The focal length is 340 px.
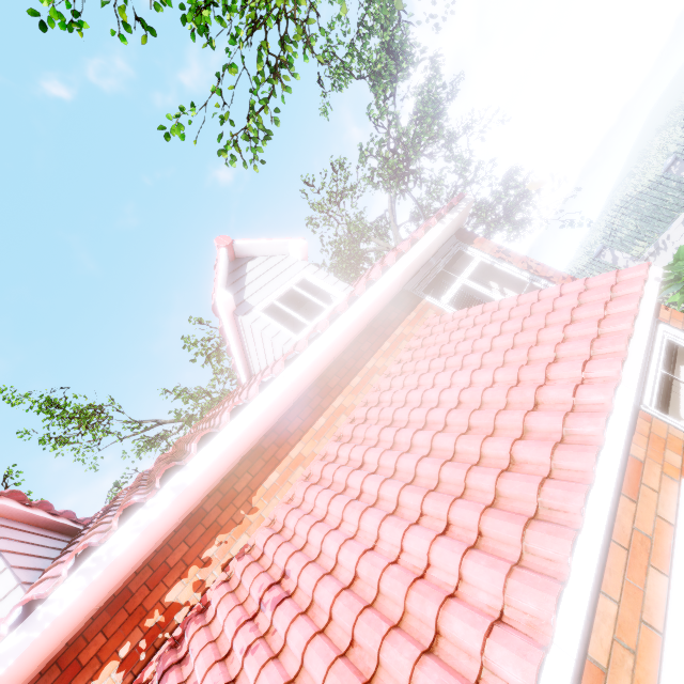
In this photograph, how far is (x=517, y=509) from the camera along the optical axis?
2447mm

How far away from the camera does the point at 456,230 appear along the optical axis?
807 centimetres

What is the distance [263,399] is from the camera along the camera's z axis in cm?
447

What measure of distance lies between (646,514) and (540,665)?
4.93 feet

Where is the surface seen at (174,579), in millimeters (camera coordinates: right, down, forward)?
(-1842, 2618, 3766)

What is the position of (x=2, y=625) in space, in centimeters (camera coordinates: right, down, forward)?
(-292, 244, 294)

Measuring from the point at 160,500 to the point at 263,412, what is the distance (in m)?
1.43

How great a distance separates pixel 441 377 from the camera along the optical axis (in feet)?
14.4

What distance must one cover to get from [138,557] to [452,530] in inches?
132

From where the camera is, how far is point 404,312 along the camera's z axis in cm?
641

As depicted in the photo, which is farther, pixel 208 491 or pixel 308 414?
pixel 308 414

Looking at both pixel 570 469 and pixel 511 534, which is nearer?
pixel 511 534

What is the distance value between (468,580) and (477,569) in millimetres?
101

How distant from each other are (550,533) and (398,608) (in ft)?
3.77

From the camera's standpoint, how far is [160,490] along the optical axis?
12.2ft

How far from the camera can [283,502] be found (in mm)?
4258

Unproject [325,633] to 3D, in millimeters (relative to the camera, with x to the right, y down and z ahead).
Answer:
(-124, 2182, 2562)

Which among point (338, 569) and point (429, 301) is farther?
point (429, 301)

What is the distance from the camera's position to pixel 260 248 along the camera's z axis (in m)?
6.94

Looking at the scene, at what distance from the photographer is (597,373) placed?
2979 millimetres

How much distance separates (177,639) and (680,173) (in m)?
16.1

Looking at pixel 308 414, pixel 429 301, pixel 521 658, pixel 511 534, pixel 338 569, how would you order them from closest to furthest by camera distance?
pixel 521 658
pixel 511 534
pixel 338 569
pixel 308 414
pixel 429 301

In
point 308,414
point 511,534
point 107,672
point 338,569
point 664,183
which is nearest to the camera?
point 511,534
